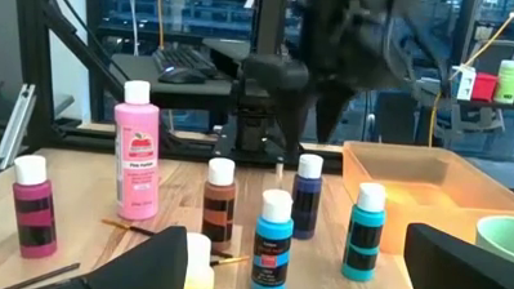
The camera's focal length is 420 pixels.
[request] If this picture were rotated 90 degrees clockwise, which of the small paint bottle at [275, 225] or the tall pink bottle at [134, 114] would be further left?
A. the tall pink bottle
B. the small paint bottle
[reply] B.
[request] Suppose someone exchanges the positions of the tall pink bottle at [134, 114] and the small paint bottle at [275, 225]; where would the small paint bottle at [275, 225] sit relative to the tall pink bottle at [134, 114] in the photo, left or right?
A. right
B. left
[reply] B.
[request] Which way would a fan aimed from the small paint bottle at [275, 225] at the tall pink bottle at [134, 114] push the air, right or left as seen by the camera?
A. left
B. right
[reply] A.
